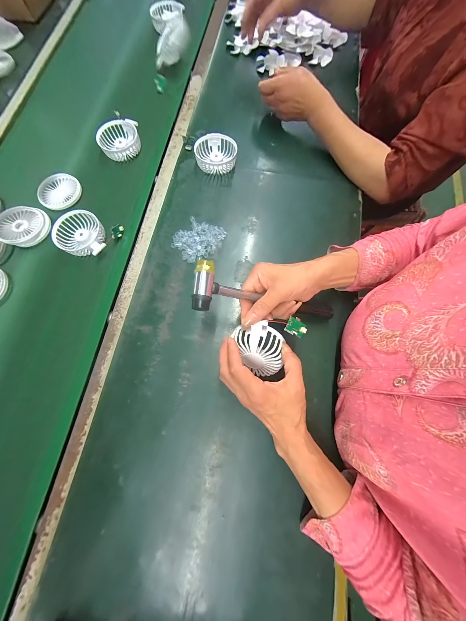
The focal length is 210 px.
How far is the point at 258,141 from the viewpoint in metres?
0.48

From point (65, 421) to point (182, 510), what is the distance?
28.6 centimetres

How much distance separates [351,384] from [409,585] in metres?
0.19

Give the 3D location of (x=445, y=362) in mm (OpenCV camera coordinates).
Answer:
(196, 48, 190)

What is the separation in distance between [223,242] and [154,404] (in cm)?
31.6

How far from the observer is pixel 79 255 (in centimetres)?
40.3

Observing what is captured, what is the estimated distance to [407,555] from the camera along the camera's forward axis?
0.22 meters

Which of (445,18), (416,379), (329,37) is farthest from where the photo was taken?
(329,37)

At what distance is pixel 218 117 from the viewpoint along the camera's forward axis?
1.648 ft

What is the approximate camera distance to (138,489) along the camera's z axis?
303 mm

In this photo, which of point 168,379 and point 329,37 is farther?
point 329,37

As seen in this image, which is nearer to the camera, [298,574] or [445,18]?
[298,574]

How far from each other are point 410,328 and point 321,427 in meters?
0.20

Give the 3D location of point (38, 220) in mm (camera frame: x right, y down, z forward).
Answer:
(-397, -182, 418)

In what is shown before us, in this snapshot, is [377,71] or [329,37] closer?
[377,71]

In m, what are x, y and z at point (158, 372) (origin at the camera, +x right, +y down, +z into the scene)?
(-0.126, 0.105, 0.347)

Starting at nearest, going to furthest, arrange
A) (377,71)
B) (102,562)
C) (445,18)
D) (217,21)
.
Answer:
(102,562)
(445,18)
(377,71)
(217,21)

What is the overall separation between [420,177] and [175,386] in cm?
57.0

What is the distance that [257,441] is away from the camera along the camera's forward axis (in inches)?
12.75

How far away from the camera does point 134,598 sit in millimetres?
277

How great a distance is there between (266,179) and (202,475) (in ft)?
1.87

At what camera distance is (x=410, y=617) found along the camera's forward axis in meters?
0.20

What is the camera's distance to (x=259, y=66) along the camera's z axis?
54.0 centimetres
